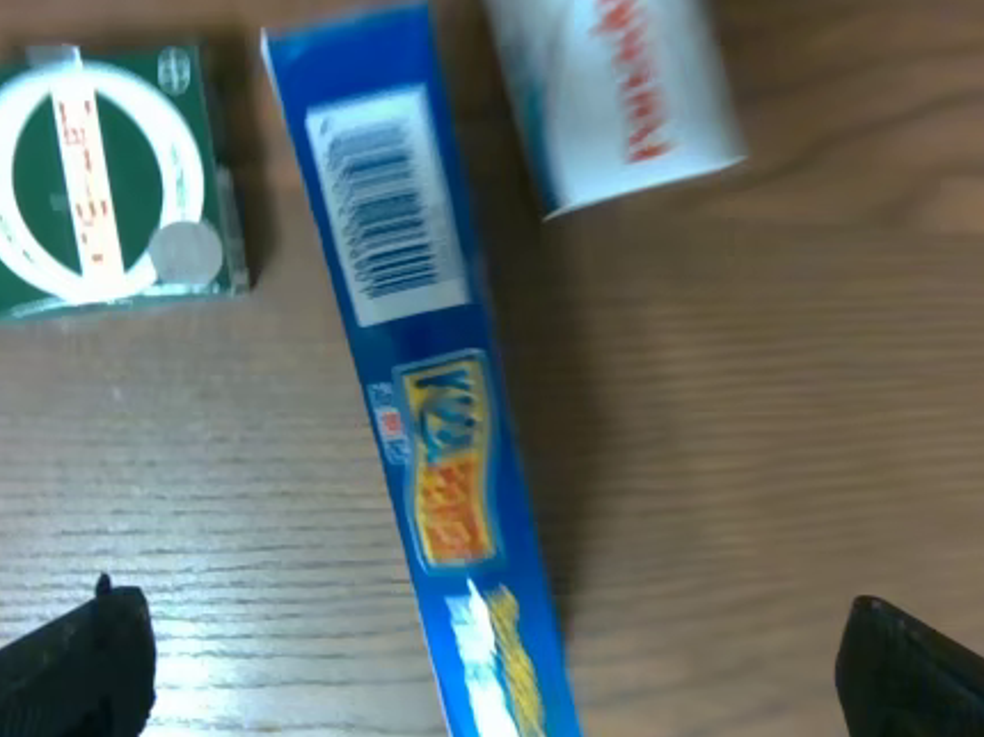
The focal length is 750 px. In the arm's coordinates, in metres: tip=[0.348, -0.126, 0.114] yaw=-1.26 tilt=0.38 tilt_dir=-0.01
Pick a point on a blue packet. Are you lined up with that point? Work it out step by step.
Blue packet: pixel (355, 67)
Spot straight below the gripper: (473, 585)
Gap right in the image ≈ -0.019 m
Gap up in the image ≈ 0.083 m
Image right, in the arm's axes = (cos(yaw), sin(yaw)) = (cos(-1.26), sin(-1.26)) = (0.306, -0.952)
Image up, in the arm's axes = (-sin(yaw), cos(yaw)) = (0.952, 0.306)
Move = gap right * image right + gap up * image up = -0.019 * (0.306, -0.952) + 0.083 * (0.952, 0.306) = (0.073, 0.043) m
New position = tip + move = (0.348, -0.126) + (0.073, 0.043) = (0.421, -0.083) m
Distance to move = sqrt(0.073^2 + 0.043^2) = 0.085 m
Lined up (within 0.02 m)? 0.085 >= 0.02, so no
